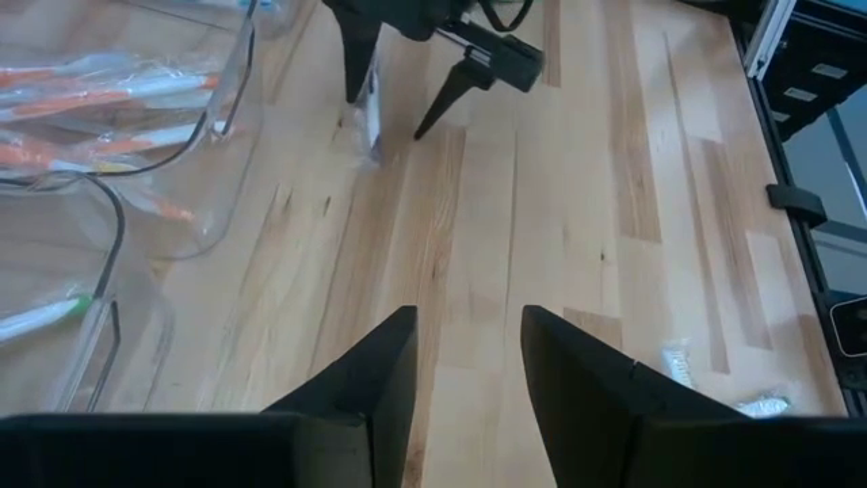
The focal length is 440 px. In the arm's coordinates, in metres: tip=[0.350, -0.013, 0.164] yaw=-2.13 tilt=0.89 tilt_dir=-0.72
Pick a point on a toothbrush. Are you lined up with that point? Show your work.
Toothbrush: pixel (31, 320)
Where the gripper would land if lowered vertically: (399, 426)
Offset right in the picture ~ -0.204 m
Offset up in the picture ~ 0.046 m
Picture right, in the arm's axes = (cos(yaw), sin(yaw)) = (cos(-2.13), sin(-2.13)) = (-0.531, -0.848)
Picture up, in the arm's axes = (-sin(yaw), cos(yaw)) = (0.848, -0.531)
Move = offset right * picture right + offset up * picture up = -0.204 * (-0.531, -0.848) + 0.046 * (0.848, -0.531) = (0.147, 0.149) m
Target = tip + move = (0.350, -0.013) + (0.147, 0.149) = (0.497, 0.136) m
Length of the move = sqrt(0.147**2 + 0.149**2) = 0.209 m
Lined up (within 0.02 m)? 0.209 >= 0.02, so no
